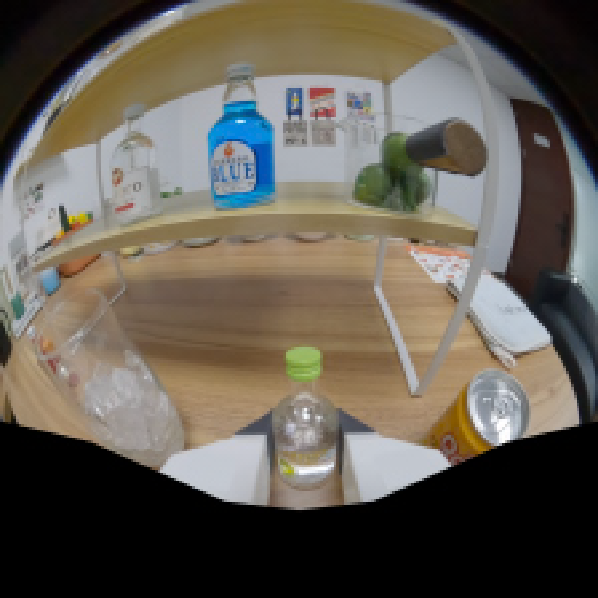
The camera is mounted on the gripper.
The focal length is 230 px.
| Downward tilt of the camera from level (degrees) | 33 |
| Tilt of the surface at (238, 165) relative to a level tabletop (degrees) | 89 |
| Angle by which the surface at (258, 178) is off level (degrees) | 86 |
